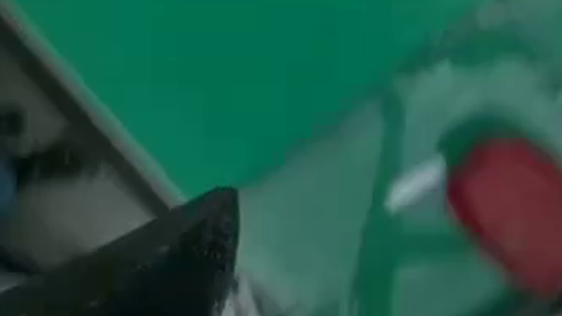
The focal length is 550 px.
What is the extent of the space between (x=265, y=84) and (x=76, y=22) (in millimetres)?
117

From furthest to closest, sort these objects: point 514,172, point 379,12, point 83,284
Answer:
point 379,12 > point 514,172 > point 83,284

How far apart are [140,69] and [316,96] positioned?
106 mm

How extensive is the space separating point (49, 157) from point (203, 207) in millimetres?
308

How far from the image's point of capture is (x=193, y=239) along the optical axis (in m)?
0.088

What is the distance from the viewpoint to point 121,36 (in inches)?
13.06

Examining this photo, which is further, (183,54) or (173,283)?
(183,54)

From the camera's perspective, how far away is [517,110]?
0.295 m

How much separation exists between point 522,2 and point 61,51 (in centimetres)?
27.0

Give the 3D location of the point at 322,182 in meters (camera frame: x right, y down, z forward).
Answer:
(0.027, 0.014, 0.332)

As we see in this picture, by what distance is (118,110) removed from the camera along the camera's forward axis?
0.346 metres

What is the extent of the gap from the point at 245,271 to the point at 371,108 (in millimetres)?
134

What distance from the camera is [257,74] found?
0.322 m

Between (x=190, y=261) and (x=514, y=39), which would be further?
(x=514, y=39)

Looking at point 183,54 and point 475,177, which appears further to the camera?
point 183,54

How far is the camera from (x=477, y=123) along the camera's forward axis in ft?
0.991

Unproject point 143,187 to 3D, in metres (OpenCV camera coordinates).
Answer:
(-0.084, 0.017, 0.358)

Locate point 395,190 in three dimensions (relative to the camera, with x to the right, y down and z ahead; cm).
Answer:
(7.0, 2.0, 32.4)

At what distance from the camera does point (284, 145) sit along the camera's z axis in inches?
13.03

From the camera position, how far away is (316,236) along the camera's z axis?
0.343 metres

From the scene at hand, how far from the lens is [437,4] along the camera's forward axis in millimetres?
288

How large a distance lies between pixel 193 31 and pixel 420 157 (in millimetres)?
151

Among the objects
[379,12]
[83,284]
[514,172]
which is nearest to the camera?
[83,284]
